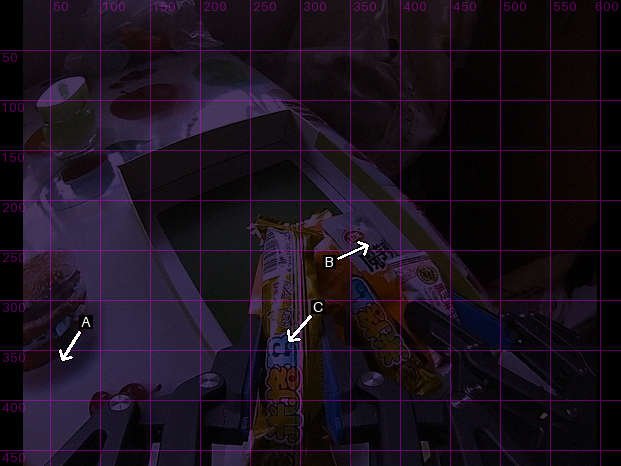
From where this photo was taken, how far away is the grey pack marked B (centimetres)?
18.6 centimeters
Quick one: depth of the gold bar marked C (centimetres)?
10.2 centimeters
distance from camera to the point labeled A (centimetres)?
11.4 centimeters
